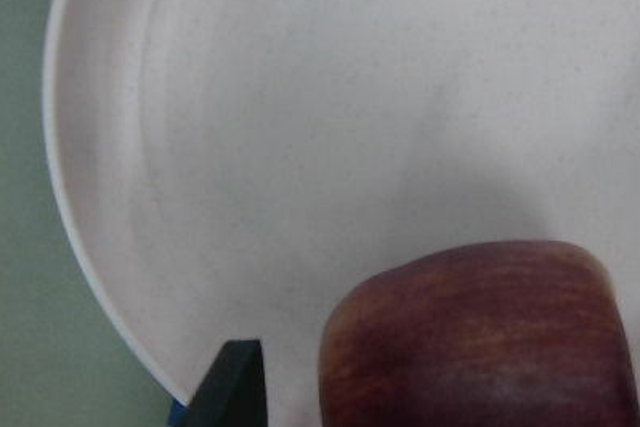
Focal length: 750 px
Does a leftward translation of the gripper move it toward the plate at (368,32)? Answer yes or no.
yes
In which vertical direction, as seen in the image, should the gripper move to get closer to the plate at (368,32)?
up
